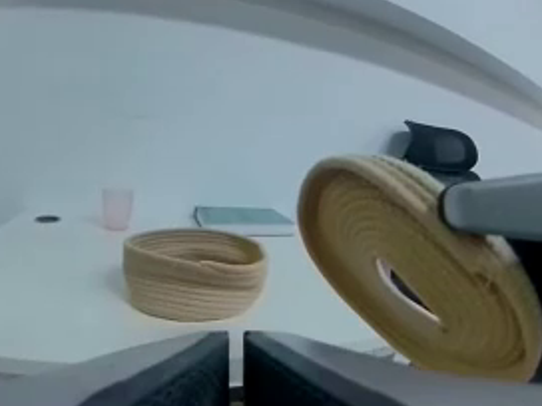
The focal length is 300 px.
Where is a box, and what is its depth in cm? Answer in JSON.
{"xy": [194, 269], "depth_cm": 36.4}
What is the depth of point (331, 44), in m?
0.91
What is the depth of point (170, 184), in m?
0.85
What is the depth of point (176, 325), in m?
0.36
